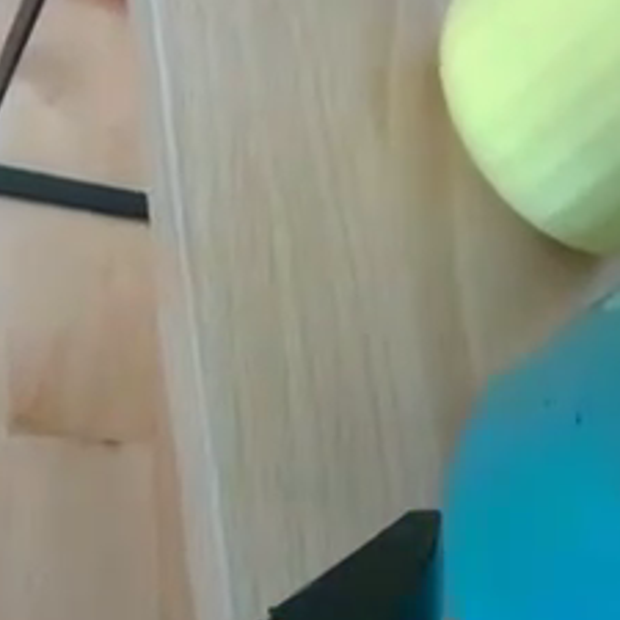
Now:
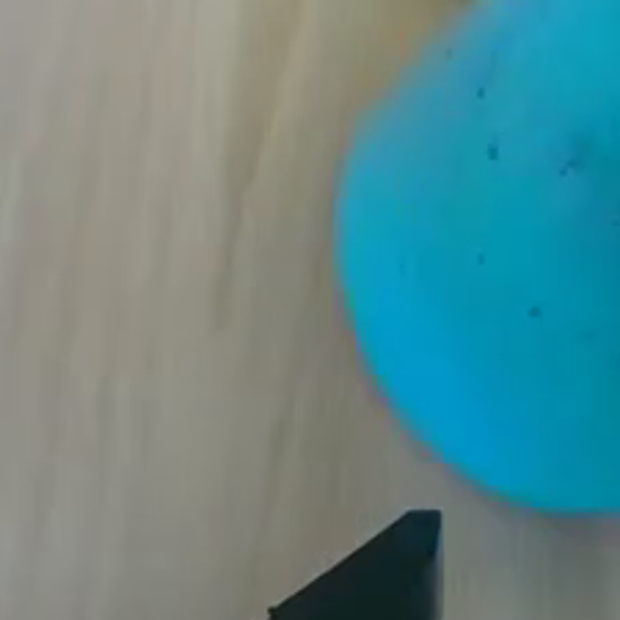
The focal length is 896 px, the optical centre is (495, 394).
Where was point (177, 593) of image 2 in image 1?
out of view
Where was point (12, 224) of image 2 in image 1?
out of view
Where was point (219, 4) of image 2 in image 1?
[415, 386]
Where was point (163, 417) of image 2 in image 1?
out of view
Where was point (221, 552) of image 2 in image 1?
out of view
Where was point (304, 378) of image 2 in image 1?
out of view
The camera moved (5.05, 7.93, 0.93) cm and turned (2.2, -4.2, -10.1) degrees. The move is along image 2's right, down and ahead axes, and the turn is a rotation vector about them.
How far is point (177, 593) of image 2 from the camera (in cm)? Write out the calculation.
Match in image 1: out of view, so can't triangulate
Depth ~ 13.1 cm
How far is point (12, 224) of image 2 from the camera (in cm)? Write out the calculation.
Match in image 1: out of view, so can't triangulate
Depth ~ 13.2 cm
